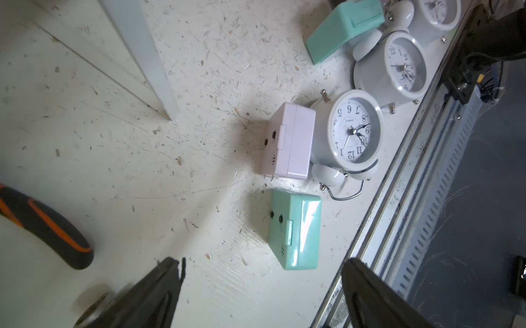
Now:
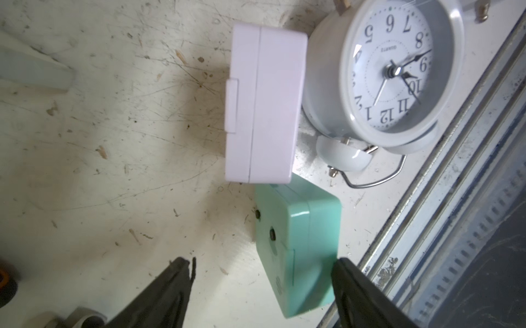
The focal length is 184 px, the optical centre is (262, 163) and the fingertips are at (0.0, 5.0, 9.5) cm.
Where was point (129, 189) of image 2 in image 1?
[190, 188]
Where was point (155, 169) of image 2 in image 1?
[209, 176]
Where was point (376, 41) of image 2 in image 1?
[343, 116]
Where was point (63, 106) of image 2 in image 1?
[163, 129]
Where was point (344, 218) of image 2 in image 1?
[329, 226]
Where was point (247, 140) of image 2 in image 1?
[287, 154]
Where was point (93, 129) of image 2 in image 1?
[177, 145]
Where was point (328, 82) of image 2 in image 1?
[321, 133]
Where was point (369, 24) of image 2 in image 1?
[340, 108]
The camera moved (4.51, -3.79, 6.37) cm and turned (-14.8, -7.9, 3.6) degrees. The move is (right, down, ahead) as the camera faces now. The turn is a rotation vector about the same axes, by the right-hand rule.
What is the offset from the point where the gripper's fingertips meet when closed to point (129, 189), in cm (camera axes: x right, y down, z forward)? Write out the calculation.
Match in image 1: (190, 188)
Lens distortion: small
Without the rotation = (190, 188) rotated by (14.8, 7.9, -3.6) degrees = (218, 144)
Shift in x = 218 − 129 = 89 px
Pixels from centre = 218 − 262 = -44 px
Depth = (focal length × move right − pixels from centre × move ahead) ÷ shift = (184 × 4.51 − (-44) × 6.37) ÷ 89 = (829.84 − (-280.28)) ÷ 89 = 1110.12 ÷ 89 = 12.5 cm
Right of the camera ≈ -9.0 cm
Down from the camera ≈ 1.6 cm
Offset = (right, down, depth) − fingertips = (-9.0, 1.6, 12.5) − (0.0, 5.0, 9.5) = (-9.0, -3.4, 3.0) cm
If I closed now, would that point be between the fingertips? no
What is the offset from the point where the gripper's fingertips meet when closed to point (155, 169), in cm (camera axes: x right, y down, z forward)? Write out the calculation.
Match in image 1: (209, 176)
Lens distortion: small
Without the rotation = (209, 176) rotated by (14.8, 7.9, -3.6) degrees = (235, 131)
Shift in x = 235 − 155 = 80 px
Pixels from centre = 235 − 262 = -27 px
Depth = (focal length × move right − pixels from centre × move ahead) ÷ shift = (184 × 4.51 − (-27) × 6.37) ÷ 80 = (829.84 − (-171.99)) ÷ 80 = 1001.83 ÷ 80 = 12.5 cm
Right of the camera = (x − centre x) × depth ÷ focal length = (155 − 262) × 12.5 ÷ 184 = -7.3 cm
Down from the camera = (y − centre y) × depth ÷ focal length = (169 − 163) × 12.5 ÷ 184 = 0.4 cm
Offset = (right, down, depth) − fingertips = (-7.3, 0.4, 12.5) − (0.0, 5.0, 9.5) = (-7.3, -4.6, 3.0) cm
If I closed now, would that point be between the fingertips? no
